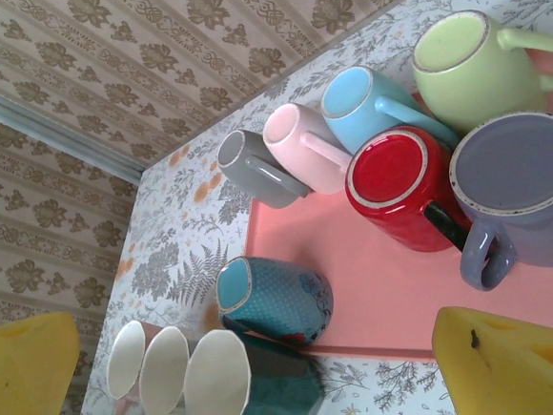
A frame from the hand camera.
1. If I crop a thin strip at a time from the left side, which of the gray mug located at column 246, row 162 or the light blue mug located at column 365, row 104 stays in the picture longer?
The light blue mug
2. In a horizontally flipped copy of this photo, which side would the pink mug located at column 297, row 135 be on compared with the red mug located at column 397, row 178, left or right?
Right
3. Starting your eye at the light blue mug located at column 365, row 104 in the image and moving it to the gray mug located at column 246, row 162, does your gaze move right or left?
Left
4. If the red mug located at column 397, row 178 were knocked directly away from the pink mug located at column 297, row 135, would it slide toward the left or right edge of the picture?
Right
